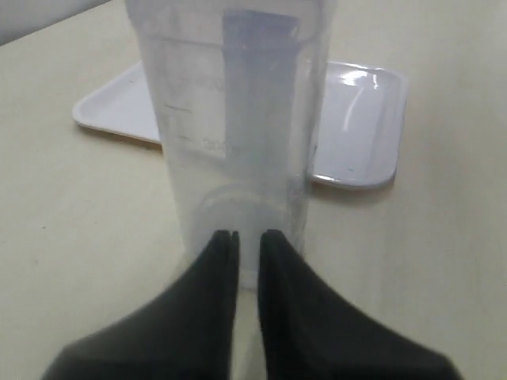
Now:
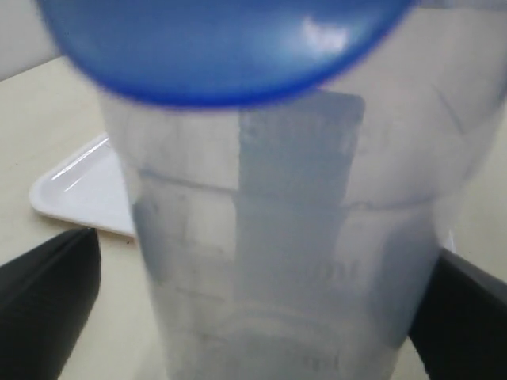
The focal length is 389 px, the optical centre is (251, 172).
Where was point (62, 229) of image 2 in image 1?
[99, 136]
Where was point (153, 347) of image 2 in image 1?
[166, 207]
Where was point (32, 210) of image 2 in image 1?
[74, 124]
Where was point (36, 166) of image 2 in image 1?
[76, 94]
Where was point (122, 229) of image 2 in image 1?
[144, 136]
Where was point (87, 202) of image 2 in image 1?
[117, 119]
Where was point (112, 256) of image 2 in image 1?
[137, 154]
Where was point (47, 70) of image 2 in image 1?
[79, 18]
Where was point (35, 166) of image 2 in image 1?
[75, 93]
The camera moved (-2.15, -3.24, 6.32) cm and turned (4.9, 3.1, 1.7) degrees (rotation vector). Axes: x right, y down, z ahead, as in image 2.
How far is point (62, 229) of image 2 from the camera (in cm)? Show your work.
Same point in image 1: (99, 136)
Lens distortion: small
With the camera's turn undone = (99, 136) rotated by (-4.9, -3.1, -1.7) degrees = (74, 174)
Shift in y = 174 - 229 = -55 px
Pixels from centre = 174 - 172 = 2 px
Depth = (focal length * move down - pixels from centre * move ahead) / shift = (389 * (-3.24) - 2 * 6.32) / (-55) = (-1260.36 - 12.64) / (-55) = -1273 / (-55) = 23.1 cm
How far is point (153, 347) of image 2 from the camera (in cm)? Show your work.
Same point in image 1: (166, 207)
Lens distortion: small
With the camera's turn undone = (166, 207) rotated by (-4.9, -3.1, -1.7) degrees = (144, 244)
Shift in y = 244 - 347 = -103 px
Pixels from centre = 244 - 172 = 72 px
Depth = (focal length * move down - pixels from centre * move ahead) / shift = (389 * (-3.24) - 72 * 6.32) / (-103) = (-1260.36 - 455.04) / (-103) = -1715.4 / (-103) = 16.7 cm
